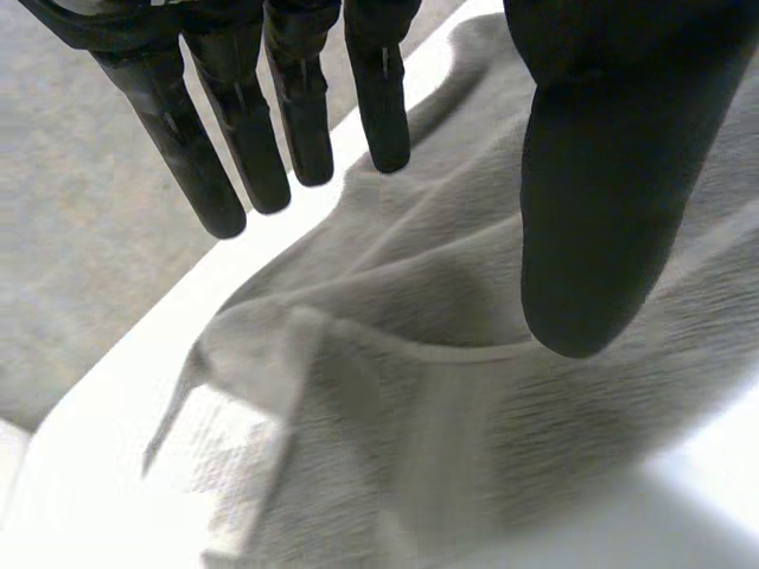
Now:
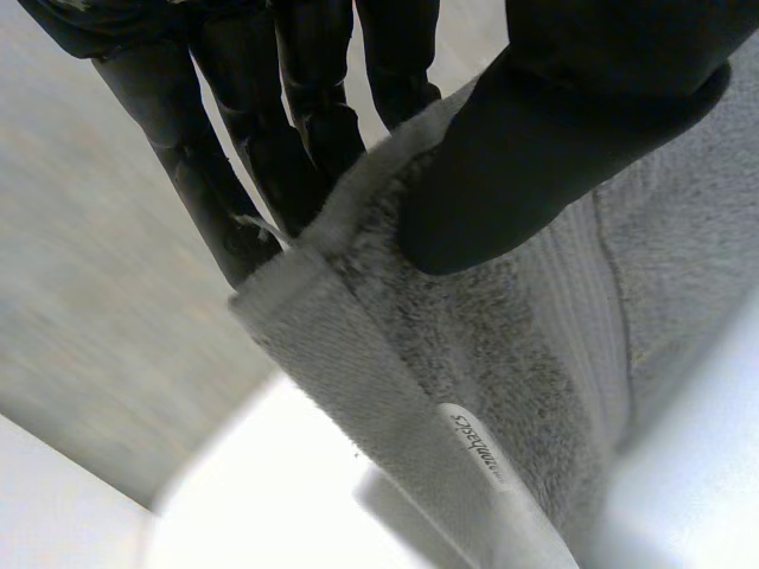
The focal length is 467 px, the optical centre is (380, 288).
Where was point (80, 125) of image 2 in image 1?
out of view
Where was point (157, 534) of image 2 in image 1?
[40, 458]
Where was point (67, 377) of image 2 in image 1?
out of view
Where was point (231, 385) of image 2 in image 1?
[124, 302]
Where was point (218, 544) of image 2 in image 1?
[98, 463]
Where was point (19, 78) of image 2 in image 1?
out of view
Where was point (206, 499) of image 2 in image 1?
[93, 420]
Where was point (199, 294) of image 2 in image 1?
[76, 198]
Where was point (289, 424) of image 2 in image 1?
[183, 339]
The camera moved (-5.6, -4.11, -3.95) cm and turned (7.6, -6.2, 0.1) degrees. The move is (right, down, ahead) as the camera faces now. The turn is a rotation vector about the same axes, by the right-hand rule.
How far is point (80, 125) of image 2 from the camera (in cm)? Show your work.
In image 1: out of view, so can't triangulate
Estimated depth ≈ 57.7 cm
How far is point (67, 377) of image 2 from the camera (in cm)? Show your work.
In image 1: out of view, so can't triangulate
Estimated depth ≈ 60.9 cm
